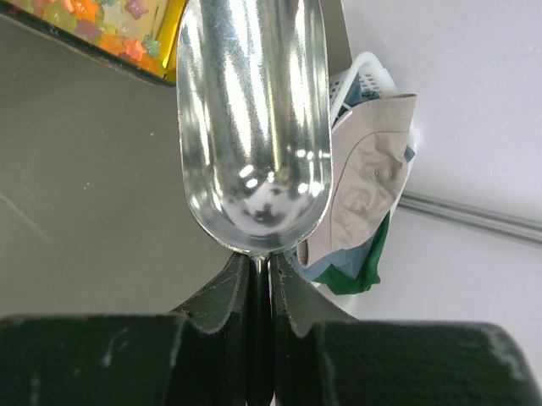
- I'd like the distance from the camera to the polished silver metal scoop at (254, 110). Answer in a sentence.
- Relative to the camera, the polished silver metal scoop at (254, 110) sits at a depth of 4.5in.
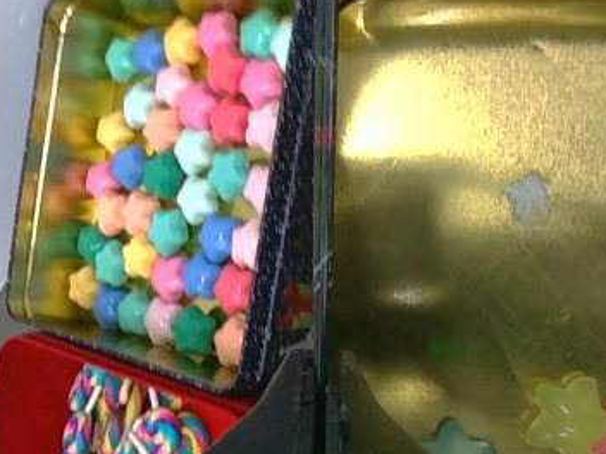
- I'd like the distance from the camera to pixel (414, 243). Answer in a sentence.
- Relative to the camera, pixel (414, 243) sits at a depth of 7.1in.
